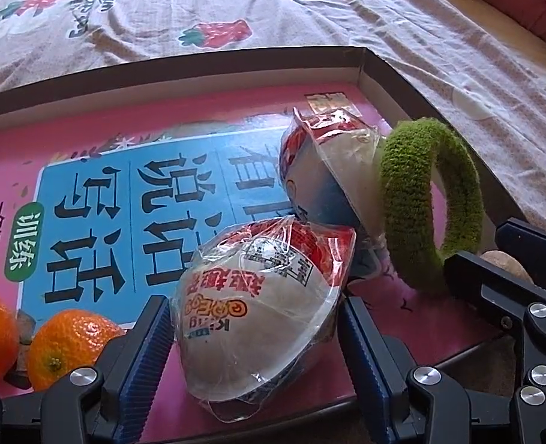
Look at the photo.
Comparing the round plastic-wrapped white bun at pixel 260,325 and the shallow cardboard tray at pixel 170,67, the smaller distance from the camera belongs to the round plastic-wrapped white bun.
Of pixel 399,92 and pixel 354,355, nearest the camera position is pixel 354,355.
Pixel 511,231 appears at a camera distance of 14.4 cm.
In the depth comparison of pixel 55,13 and pixel 293,284, the closer one is pixel 293,284.
The depth of pixel 257,307 is 9.5 cm.
